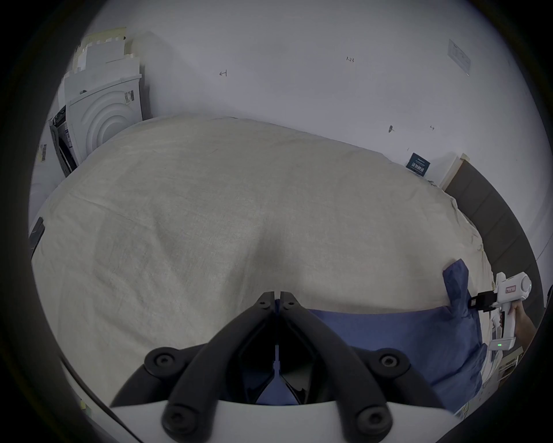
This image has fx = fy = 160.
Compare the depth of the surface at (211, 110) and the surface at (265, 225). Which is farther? The surface at (211, 110)
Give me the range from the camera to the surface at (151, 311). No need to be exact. 151 mm
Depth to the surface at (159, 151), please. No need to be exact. 399 mm
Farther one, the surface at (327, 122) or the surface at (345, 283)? The surface at (327, 122)
